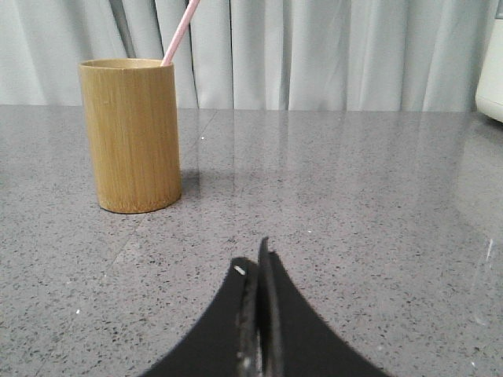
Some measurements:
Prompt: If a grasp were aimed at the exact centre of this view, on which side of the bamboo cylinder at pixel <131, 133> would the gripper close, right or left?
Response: right

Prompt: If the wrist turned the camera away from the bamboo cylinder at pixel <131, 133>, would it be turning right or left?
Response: right

